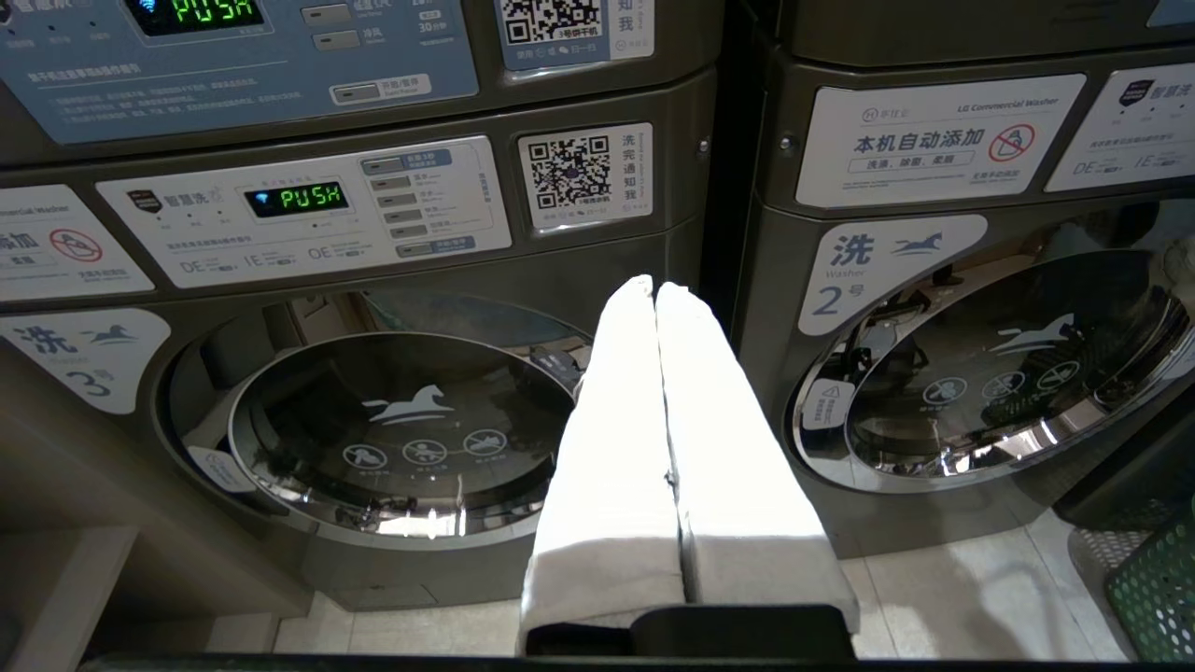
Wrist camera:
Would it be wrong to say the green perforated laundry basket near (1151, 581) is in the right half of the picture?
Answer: No.
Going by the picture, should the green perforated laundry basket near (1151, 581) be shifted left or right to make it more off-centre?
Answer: Right.
